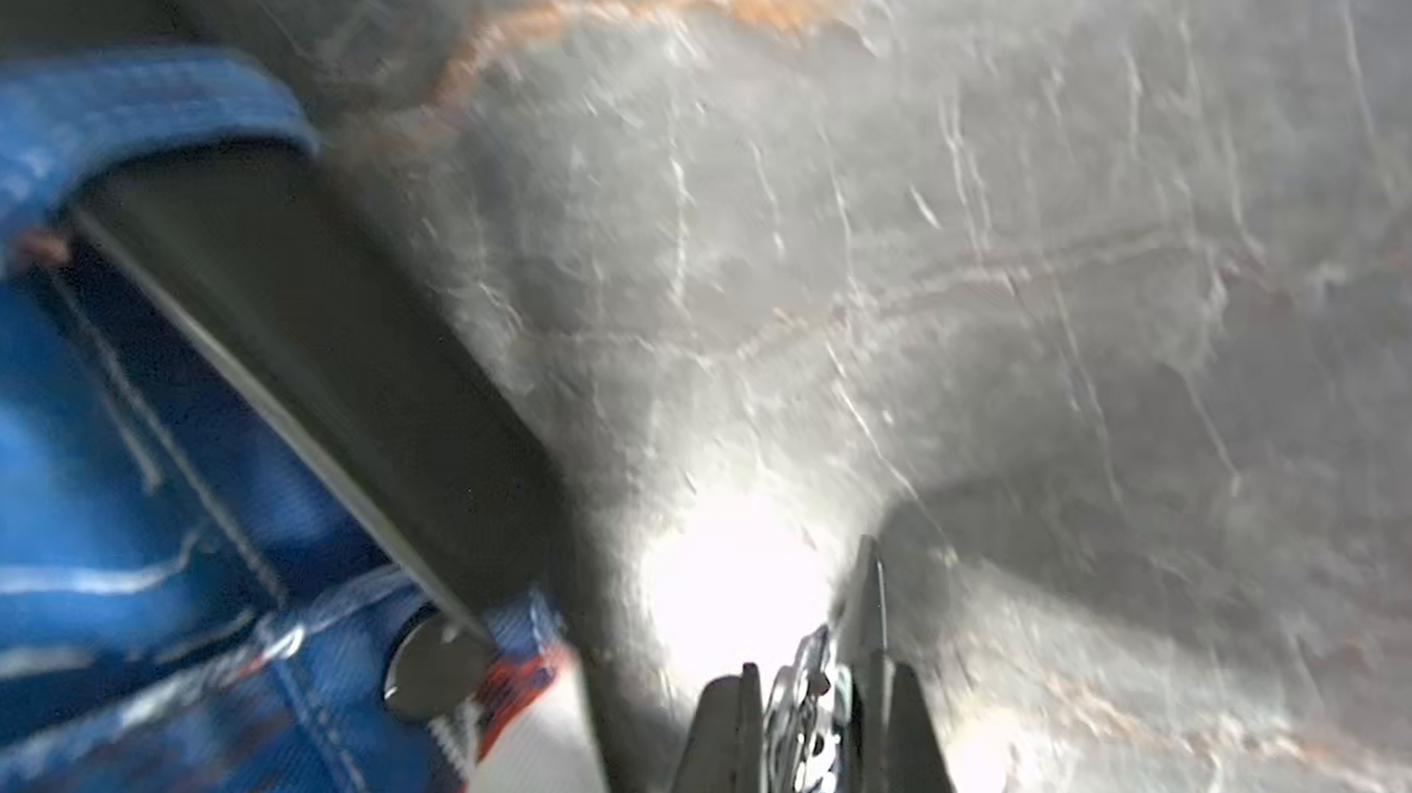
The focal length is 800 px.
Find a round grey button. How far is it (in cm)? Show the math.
Pixel: (432, 689)
Edge pixels: (394, 649), (469, 695)
Apparent size = sqrt((469 - 394)^2 + (695 - 649)^2) = 88 px
Real size ≈ 1.4 cm
Distance = focal length * real size / apparent size = 800 * 1.4 / 88 = 12.7 cm
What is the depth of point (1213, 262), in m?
0.107
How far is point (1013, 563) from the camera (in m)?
0.120
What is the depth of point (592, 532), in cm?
14.5
